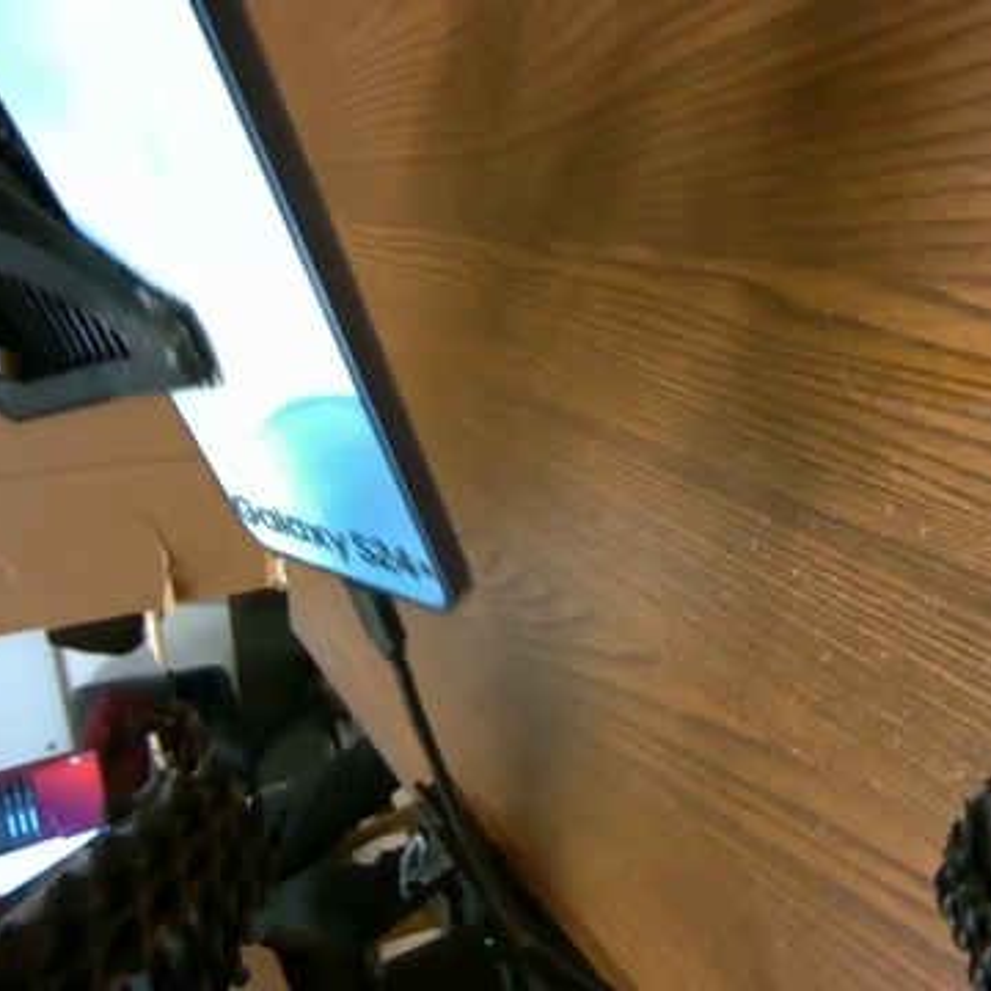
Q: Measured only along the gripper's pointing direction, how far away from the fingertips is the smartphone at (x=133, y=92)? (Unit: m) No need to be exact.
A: 0.08 metres
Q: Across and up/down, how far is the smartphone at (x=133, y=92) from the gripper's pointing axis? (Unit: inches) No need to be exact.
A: Left: 3 inches / up: 3 inches
